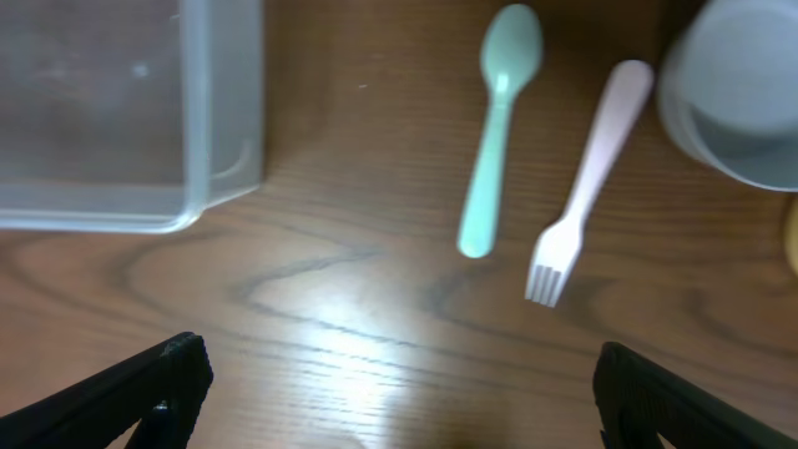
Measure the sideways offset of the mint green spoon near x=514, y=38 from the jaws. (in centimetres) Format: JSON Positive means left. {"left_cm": -7.0}
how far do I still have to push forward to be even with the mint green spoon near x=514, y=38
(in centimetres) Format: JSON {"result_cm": 19.6}
